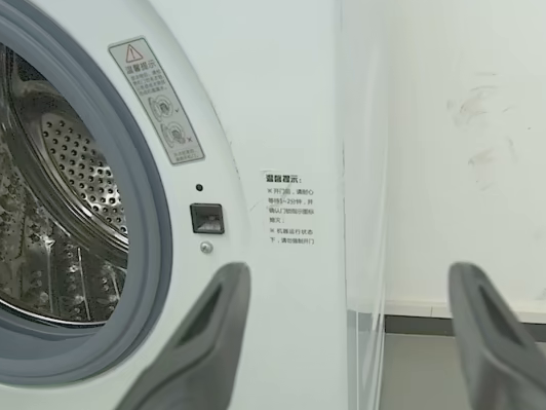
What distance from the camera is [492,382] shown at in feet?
0.262

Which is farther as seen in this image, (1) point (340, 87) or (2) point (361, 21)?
(2) point (361, 21)

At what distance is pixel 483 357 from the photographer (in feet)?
0.269

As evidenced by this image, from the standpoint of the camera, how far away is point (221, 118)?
320mm

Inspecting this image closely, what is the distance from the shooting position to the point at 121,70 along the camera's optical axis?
0.349 metres

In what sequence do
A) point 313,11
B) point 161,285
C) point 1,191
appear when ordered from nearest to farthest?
point 313,11
point 161,285
point 1,191

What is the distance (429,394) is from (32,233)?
67.2 cm

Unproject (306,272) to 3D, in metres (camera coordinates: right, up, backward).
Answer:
(0.023, -0.046, -0.342)

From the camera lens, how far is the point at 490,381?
0.264 feet

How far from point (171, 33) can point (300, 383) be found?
254 mm

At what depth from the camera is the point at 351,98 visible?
33.4 centimetres

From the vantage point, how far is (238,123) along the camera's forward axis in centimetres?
31.8

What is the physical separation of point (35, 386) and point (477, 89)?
0.758 m

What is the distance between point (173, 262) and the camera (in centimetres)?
39.4

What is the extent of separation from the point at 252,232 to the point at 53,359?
246 mm

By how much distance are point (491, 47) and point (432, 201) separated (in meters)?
0.280

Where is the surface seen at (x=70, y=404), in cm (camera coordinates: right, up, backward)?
(-18.6, -18.4, -47.9)

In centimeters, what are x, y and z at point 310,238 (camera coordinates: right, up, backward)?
(2.5, -2.2, -33.2)

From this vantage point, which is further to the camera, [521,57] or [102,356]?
[521,57]

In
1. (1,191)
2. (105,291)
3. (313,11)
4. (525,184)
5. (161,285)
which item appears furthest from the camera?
(525,184)

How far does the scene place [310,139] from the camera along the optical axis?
0.309m

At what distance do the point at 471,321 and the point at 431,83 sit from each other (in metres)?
0.835

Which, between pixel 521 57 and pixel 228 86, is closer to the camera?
pixel 228 86
